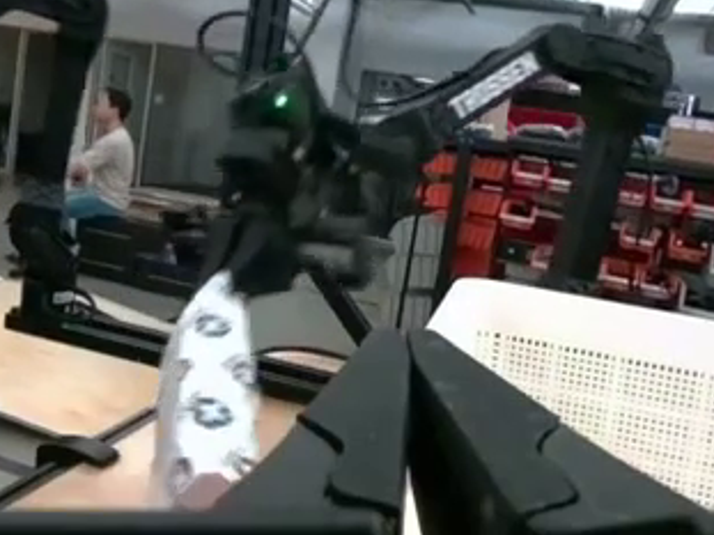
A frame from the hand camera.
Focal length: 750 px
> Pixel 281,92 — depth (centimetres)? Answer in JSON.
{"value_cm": 58.0}
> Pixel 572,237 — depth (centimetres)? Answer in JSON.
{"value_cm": 72.6}
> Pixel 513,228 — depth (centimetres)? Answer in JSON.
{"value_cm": 228.6}
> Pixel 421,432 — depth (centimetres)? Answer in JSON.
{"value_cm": 8.8}
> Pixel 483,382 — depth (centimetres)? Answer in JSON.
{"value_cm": 8.4}
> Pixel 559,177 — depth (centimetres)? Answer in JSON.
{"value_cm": 220.3}
